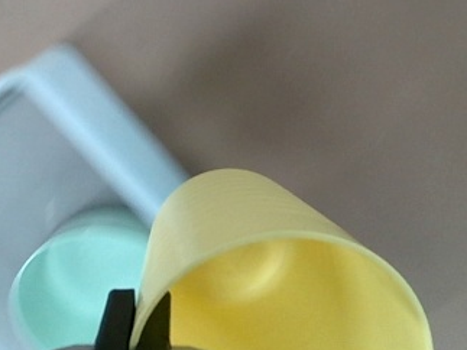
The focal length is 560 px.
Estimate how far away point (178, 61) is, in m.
0.36
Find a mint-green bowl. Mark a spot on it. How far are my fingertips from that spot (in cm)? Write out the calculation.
Where the fingertips would meet: pixel (138, 322), depth ≈ 16.4 cm
Mint-green bowl: pixel (70, 269), depth ≈ 40.9 cm
Forward = object depth - fingertip depth = 40.9 - 16.4 = 24.5 cm
Right of the fingertips ≈ -6.5 cm
Down from the fingertips ≈ 5.4 cm
Straight-line distance = √(forward² + right² + down²) = √(24.5² + (-6.5)² + 5.4²) = 25.9 cm
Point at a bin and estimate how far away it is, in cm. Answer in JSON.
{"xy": [99, 97], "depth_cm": 37.0}
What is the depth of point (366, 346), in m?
0.17
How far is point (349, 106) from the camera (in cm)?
37.0
